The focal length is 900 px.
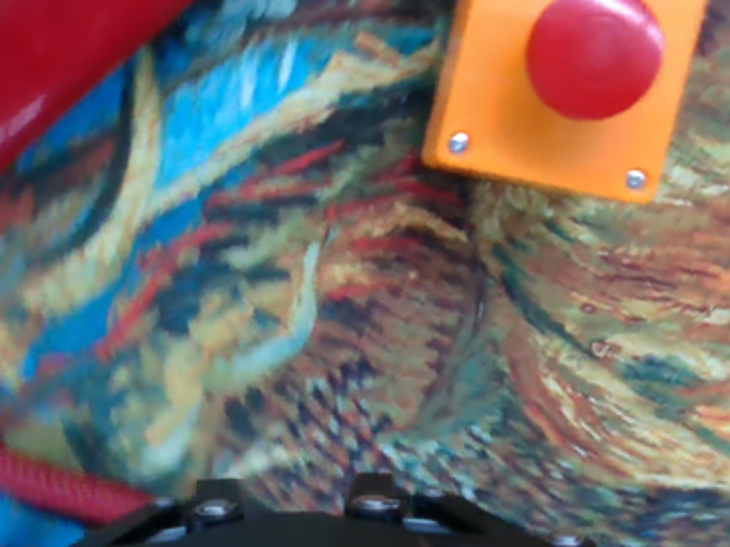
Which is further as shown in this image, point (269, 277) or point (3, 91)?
point (269, 277)

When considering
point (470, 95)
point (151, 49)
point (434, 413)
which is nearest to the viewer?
point (470, 95)

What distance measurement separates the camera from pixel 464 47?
290 millimetres

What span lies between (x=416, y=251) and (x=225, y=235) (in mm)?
75

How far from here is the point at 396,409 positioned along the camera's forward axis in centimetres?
36.4

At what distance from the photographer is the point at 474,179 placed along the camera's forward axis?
0.36 metres

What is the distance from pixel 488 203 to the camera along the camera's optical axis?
1.181 feet

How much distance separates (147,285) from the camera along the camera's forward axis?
1.152 ft

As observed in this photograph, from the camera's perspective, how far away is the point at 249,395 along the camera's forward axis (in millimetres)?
359

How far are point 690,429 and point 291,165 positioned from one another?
191 mm

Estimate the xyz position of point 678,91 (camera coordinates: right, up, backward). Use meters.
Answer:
(0.100, 0.058, -0.297)

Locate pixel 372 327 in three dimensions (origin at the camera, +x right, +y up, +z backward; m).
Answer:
(0.003, -0.021, -0.360)

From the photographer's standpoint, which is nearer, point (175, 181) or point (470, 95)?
point (470, 95)

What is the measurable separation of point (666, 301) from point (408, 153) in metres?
0.12

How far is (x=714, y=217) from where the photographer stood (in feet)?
1.21

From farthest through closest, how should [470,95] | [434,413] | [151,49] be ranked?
[434,413]
[151,49]
[470,95]

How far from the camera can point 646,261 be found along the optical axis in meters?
0.37

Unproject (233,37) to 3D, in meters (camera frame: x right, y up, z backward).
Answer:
(-0.051, 0.091, -0.345)

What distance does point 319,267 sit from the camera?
0.36 meters

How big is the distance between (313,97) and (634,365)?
0.545 feet

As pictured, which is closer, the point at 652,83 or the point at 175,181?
the point at 652,83

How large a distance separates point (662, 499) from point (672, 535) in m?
0.01

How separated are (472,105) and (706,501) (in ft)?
0.65
